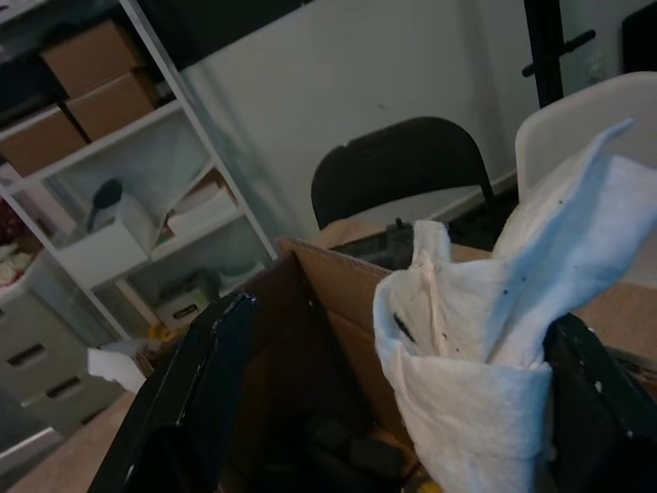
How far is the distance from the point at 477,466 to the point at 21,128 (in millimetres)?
1349

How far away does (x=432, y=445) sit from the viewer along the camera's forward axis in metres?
0.090

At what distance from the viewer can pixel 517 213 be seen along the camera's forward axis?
0.106 m

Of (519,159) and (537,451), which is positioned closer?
(537,451)

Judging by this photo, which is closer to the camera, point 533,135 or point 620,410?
point 620,410

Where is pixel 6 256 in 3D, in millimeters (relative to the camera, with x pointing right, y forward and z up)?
(-921, 1176, -34)

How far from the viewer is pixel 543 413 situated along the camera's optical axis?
81mm

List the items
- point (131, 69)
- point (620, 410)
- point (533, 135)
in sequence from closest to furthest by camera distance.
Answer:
point (620, 410), point (533, 135), point (131, 69)

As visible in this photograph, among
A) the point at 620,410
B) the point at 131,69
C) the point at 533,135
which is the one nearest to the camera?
the point at 620,410

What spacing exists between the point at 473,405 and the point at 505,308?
21 mm

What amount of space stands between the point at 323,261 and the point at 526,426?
0.169 m

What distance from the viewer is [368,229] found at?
72.7 centimetres

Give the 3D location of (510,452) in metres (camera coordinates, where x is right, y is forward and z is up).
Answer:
(0.038, 0.089, -0.045)

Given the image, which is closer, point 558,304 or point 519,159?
point 558,304

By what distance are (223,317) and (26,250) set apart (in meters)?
1.442

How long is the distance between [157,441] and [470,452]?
64 mm

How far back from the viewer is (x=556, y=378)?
0.079 metres

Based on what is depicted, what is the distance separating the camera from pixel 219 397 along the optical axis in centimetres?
7.8

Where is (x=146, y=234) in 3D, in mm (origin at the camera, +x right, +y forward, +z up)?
(-575, 1286, 30)

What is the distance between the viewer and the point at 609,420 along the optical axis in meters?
0.066

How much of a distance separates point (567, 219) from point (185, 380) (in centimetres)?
7.9

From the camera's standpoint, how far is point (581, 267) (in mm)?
86

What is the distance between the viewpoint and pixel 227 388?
0.083 meters
